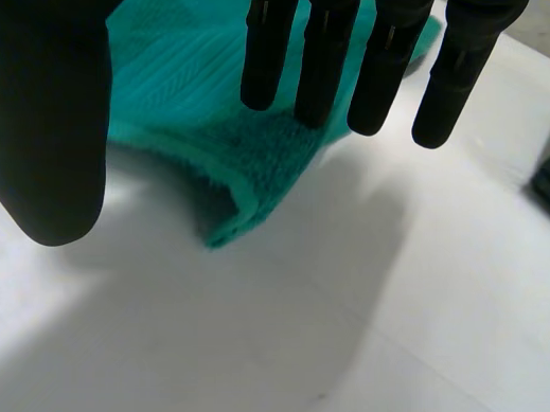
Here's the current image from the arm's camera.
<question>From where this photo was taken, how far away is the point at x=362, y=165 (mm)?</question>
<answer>approximately 199 mm</answer>
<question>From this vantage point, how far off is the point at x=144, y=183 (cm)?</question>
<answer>approximately 15.8 cm</answer>
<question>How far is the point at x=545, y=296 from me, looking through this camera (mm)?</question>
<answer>approximately 184 mm</answer>
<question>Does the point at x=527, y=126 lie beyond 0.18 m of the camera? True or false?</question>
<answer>true</answer>
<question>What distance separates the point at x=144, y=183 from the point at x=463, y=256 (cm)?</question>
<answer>approximately 13.7 cm</answer>
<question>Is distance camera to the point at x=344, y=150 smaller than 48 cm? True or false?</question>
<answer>true</answer>
